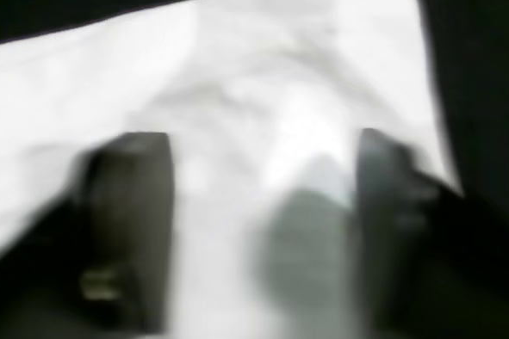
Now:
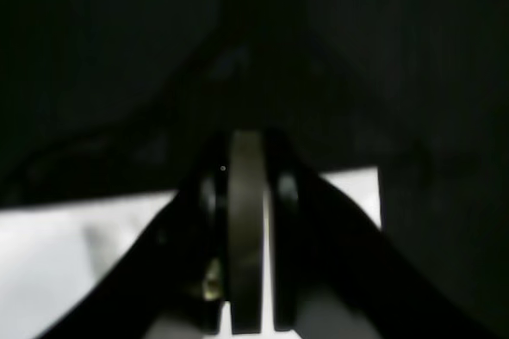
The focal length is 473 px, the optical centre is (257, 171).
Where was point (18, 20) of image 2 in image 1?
out of view
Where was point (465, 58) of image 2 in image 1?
out of view
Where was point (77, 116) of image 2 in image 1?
out of view
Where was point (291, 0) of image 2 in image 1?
out of view
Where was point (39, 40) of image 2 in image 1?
out of view
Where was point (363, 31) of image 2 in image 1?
out of view
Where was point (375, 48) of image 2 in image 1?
out of view
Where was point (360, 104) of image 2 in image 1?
out of view
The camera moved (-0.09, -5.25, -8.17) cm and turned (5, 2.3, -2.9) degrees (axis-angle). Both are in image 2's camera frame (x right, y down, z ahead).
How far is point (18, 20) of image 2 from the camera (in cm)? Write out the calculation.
In image 1: out of view, so can't triangulate
Depth ≈ 17.6 cm
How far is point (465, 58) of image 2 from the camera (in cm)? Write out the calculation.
In image 1: out of view, so can't triangulate
Depth ≈ 21.0 cm
